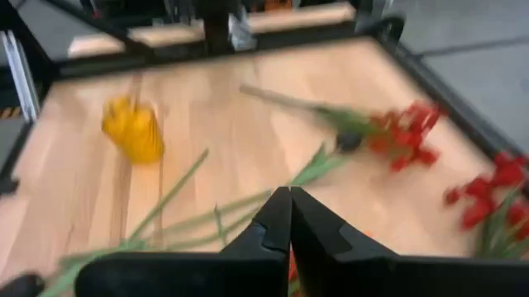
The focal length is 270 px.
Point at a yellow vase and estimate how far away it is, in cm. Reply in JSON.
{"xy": [131, 128], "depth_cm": 36.1}
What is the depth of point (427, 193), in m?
0.370
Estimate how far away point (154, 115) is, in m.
0.392
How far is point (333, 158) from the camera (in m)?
0.413
